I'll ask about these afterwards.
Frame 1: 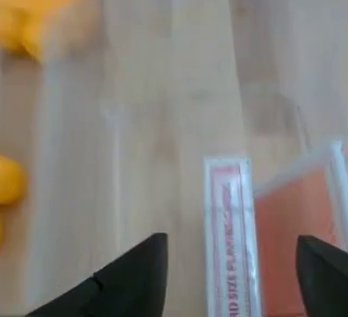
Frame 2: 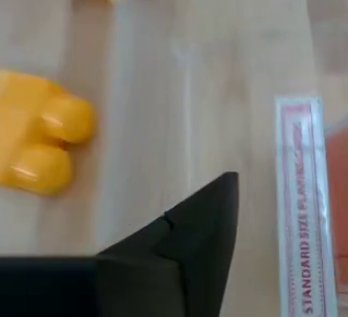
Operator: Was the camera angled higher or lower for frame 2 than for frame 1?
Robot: lower
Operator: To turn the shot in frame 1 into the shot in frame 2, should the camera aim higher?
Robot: no
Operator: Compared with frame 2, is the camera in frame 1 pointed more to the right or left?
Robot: right
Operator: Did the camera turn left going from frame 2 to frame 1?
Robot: no
